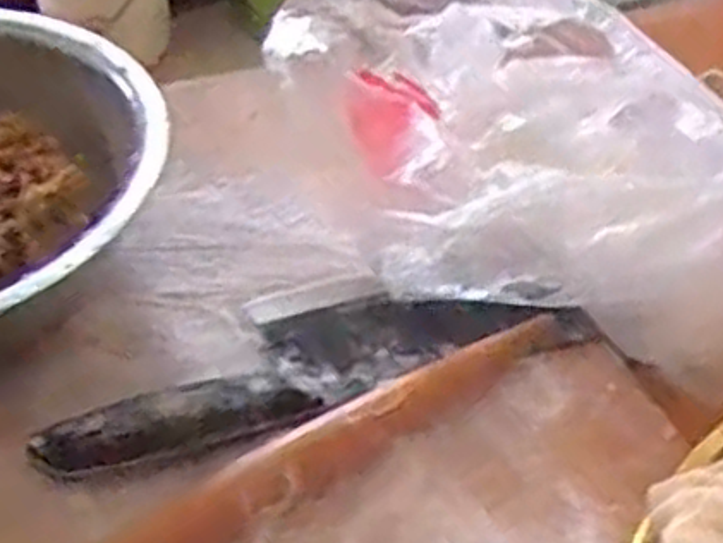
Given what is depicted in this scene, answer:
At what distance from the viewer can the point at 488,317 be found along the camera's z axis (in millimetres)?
543

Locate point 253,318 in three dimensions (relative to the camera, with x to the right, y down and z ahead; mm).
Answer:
(-52, 23, 549)

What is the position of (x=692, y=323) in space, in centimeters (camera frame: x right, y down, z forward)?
(15.6, 2.5, 55.2)

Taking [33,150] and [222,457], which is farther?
[33,150]

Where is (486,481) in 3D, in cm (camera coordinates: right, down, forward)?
(5.3, 8.9, 49.3)

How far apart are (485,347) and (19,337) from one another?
0.23 m

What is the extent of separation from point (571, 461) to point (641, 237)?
0.336ft

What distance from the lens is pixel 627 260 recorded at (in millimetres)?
514

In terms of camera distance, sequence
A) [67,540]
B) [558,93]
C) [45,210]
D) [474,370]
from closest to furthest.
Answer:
[67,540] < [474,370] < [45,210] < [558,93]

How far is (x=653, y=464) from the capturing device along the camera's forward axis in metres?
0.51

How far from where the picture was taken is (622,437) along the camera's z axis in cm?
52.2

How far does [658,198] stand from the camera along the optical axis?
20.40 inches

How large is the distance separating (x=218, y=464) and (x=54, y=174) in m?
0.20

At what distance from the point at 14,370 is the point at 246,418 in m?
0.14

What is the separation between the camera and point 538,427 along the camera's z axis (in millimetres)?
517

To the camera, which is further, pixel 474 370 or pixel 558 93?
pixel 558 93

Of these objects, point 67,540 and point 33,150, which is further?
point 33,150

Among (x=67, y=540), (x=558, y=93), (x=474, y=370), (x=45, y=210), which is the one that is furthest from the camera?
(x=558, y=93)

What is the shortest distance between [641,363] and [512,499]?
11.0 cm

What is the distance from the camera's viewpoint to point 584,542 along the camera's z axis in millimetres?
476

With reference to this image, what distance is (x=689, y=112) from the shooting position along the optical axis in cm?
54.2

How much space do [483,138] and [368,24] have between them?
12.6 cm

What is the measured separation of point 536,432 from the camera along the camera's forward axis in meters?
0.52
